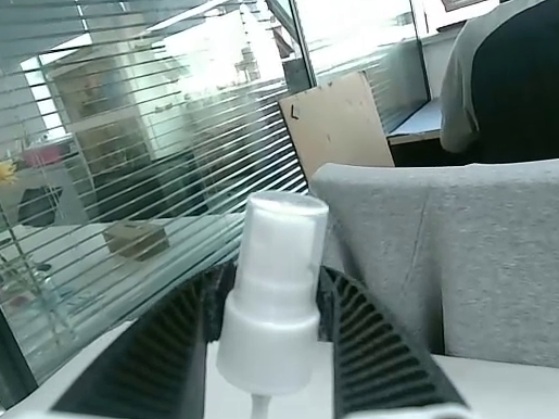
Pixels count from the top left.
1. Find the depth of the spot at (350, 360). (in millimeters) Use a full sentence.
The camera sees the spot at (350, 360) at a depth of 95 mm.
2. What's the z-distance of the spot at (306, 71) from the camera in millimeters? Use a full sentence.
The image puts the spot at (306, 71) at a depth of 1334 mm.
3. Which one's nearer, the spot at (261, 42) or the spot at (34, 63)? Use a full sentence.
Of the spot at (34, 63) and the spot at (261, 42), the one nearer the lens is the spot at (34, 63).
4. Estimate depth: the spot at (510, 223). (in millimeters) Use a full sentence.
The distance between the lens and the spot at (510, 223) is 430 mm.
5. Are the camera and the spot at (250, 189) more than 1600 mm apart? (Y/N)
N
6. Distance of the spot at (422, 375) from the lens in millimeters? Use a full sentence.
The image puts the spot at (422, 375) at a depth of 90 mm.
